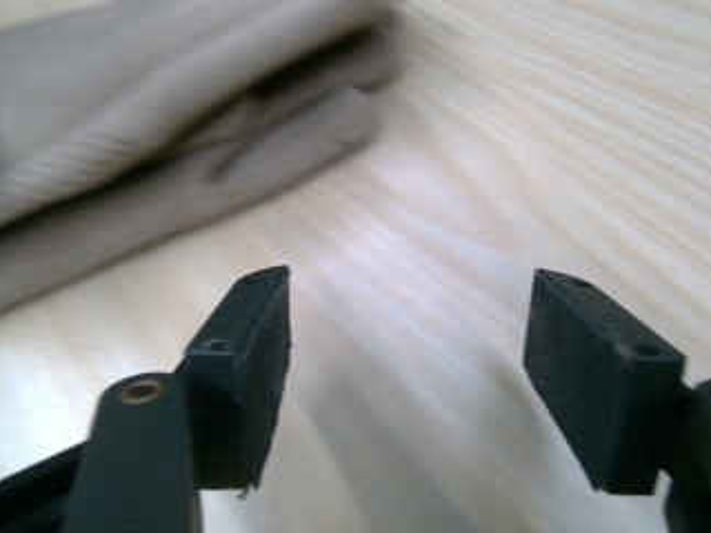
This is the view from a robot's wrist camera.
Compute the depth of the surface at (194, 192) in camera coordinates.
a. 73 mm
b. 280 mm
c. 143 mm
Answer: c
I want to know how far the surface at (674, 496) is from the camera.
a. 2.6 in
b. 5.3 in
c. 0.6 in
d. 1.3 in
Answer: a
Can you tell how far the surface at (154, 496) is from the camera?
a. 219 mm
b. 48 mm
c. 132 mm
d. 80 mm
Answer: b
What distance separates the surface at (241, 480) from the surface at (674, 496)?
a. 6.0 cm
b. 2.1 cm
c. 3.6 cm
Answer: a
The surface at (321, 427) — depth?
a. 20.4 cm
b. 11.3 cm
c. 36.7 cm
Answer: b
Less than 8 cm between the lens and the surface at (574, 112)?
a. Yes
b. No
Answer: b
